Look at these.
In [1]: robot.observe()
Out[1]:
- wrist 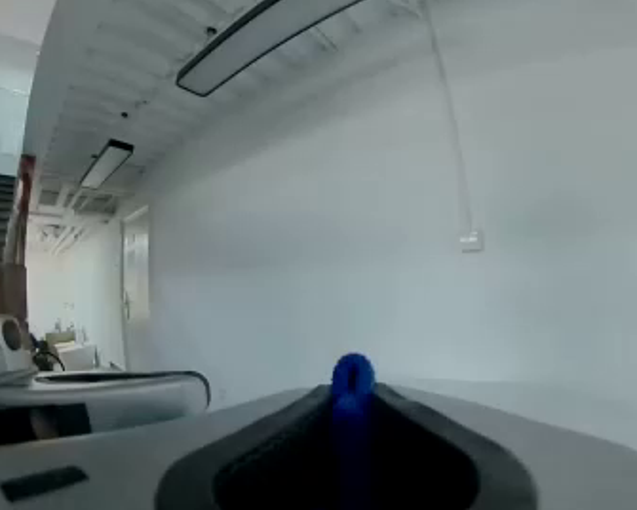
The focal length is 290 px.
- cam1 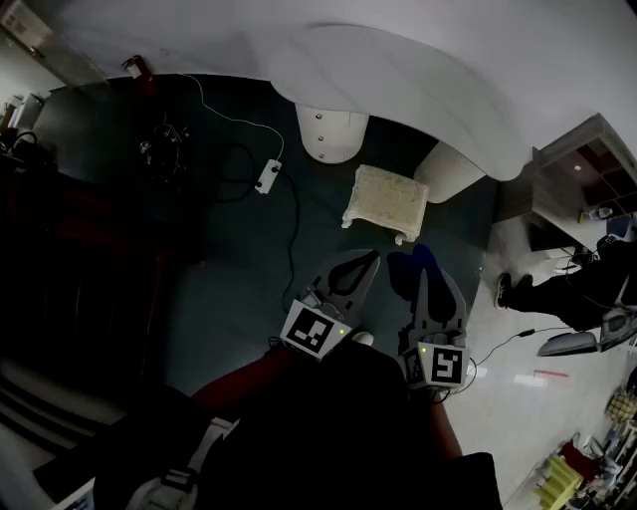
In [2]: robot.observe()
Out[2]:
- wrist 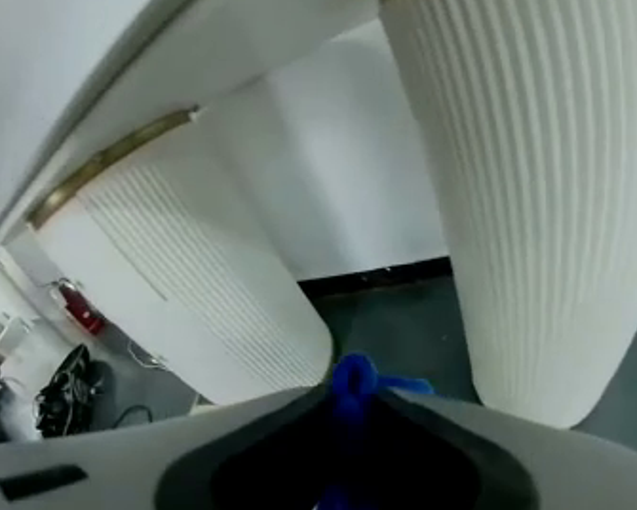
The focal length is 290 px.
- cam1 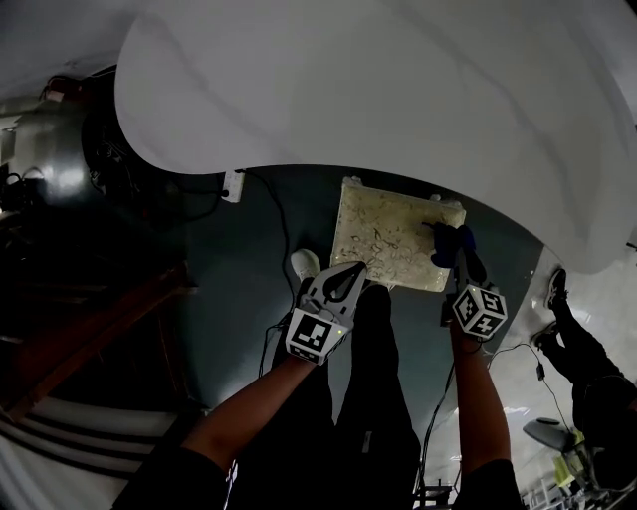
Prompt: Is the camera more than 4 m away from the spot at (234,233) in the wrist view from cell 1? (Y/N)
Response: N.

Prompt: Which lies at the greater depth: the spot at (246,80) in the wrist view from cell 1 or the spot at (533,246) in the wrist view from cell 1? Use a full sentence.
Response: Between the spot at (246,80) in the wrist view from cell 1 and the spot at (533,246) in the wrist view from cell 1, the more distant from the lens is the spot at (246,80) in the wrist view from cell 1.

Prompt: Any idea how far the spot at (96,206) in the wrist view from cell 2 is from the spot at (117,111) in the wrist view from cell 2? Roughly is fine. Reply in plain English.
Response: Straight-line distance, the spot at (96,206) in the wrist view from cell 2 to the spot at (117,111) in the wrist view from cell 2: 0.2 m.

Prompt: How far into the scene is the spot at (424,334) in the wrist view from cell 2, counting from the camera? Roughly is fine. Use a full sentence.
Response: Relative to the camera, the spot at (424,334) in the wrist view from cell 2 sits at a depth of 0.7 m.

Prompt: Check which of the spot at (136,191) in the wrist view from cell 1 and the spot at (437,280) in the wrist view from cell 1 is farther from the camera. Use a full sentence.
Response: Of the spot at (136,191) in the wrist view from cell 1 and the spot at (437,280) in the wrist view from cell 1, the one with the larger depth is the spot at (136,191) in the wrist view from cell 1.

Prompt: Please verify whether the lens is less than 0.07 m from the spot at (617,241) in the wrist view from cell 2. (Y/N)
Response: N.

